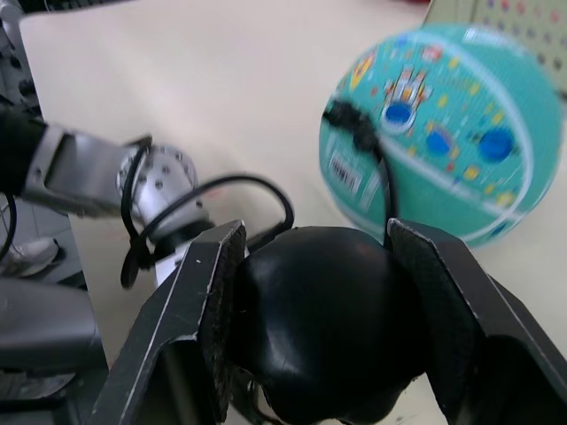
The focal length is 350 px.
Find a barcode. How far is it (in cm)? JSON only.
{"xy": [347, 176], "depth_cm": 25.9}
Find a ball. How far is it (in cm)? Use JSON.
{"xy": [462, 104], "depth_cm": 20.9}
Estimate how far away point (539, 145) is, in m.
0.211
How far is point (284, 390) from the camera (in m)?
0.069
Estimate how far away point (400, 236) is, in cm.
9.1
